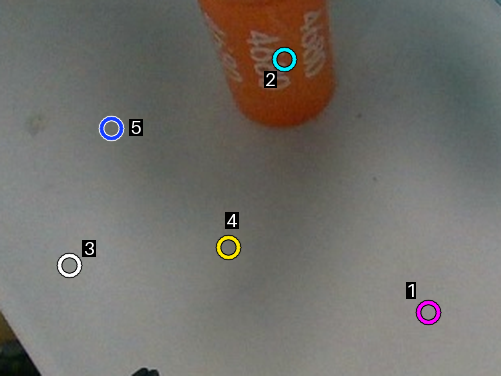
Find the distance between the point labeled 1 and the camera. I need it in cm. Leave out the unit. 23.5
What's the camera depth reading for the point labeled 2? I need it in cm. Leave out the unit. 23.2
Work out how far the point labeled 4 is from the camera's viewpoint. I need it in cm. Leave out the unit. 25.7
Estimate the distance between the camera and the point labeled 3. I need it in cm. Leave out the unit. 26.4
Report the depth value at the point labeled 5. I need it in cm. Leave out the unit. 28.8
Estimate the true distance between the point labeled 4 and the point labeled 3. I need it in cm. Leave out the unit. 6.3
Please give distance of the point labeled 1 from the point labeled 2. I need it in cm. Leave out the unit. 10.7
